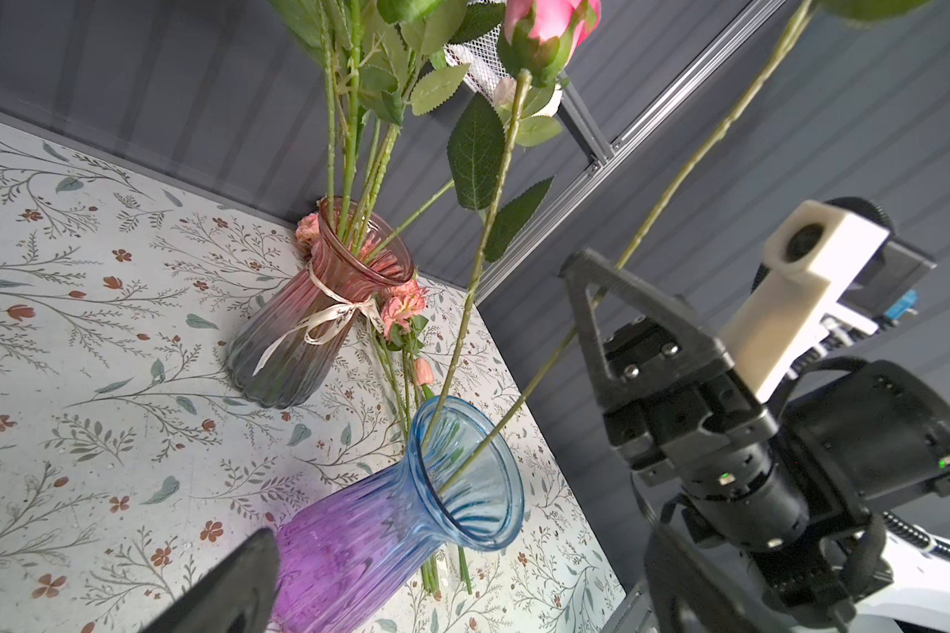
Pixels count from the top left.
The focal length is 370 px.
1. Which way should the wrist shift in the image, left or right, to go from hovering above the stem at (523, 75) to hovering above the vase at (359, 540)?
left
2. If the image is read out row by row starting from the top, is the stem at (523, 75) reached after the vase at (359, 540)?
no
3. If the stem at (523, 75) drifted to the left in the image, would it gain clearance from the vase at (359, 540)?
no
